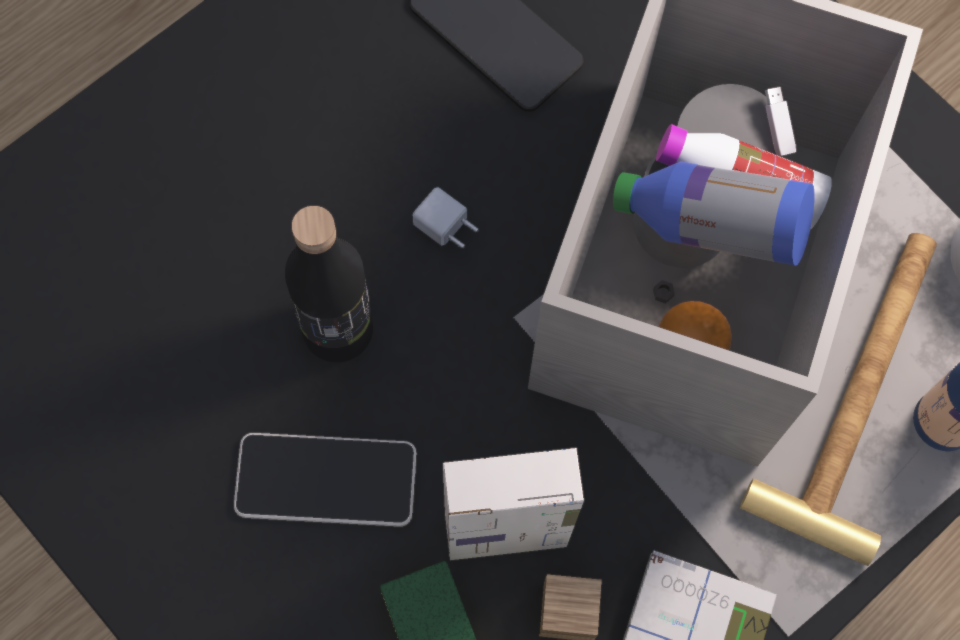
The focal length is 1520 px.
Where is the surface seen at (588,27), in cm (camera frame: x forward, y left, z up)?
(138.4, -9.9, 26.6)

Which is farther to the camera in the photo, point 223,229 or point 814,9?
point 223,229

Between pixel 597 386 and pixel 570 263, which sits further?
pixel 597 386

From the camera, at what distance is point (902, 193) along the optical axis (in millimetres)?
1333

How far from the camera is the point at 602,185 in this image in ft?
3.86

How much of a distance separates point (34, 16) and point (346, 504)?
1394 millimetres

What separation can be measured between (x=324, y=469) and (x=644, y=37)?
16.91 inches

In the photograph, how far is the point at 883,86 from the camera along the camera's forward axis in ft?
3.88

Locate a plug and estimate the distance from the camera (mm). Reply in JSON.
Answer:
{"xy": [441, 217], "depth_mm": 1294}

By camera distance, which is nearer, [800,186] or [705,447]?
[800,186]

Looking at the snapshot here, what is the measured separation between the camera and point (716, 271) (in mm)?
1304

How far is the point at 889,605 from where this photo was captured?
2.07 m

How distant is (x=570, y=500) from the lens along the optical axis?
1060mm

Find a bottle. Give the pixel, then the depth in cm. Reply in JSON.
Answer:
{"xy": [722, 209], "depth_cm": 110.5}

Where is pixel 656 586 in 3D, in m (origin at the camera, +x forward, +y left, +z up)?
(1.196, -0.139, -0.210)

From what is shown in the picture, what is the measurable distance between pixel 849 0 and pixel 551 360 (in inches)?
55.24

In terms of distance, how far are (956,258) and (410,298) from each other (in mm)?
468

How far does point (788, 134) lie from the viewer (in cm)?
120.1

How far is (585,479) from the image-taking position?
1250 millimetres
